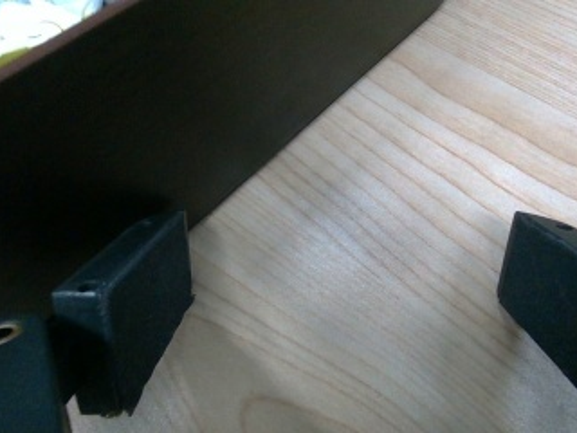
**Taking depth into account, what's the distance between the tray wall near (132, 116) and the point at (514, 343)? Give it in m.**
approximately 0.099 m

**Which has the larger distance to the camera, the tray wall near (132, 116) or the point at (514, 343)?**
the point at (514, 343)

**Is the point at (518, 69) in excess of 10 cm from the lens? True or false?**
true

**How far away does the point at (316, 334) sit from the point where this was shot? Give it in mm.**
approximately 97 mm

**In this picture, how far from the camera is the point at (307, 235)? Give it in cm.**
approximately 10.9 cm

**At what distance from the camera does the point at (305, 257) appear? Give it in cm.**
approximately 10.6 cm

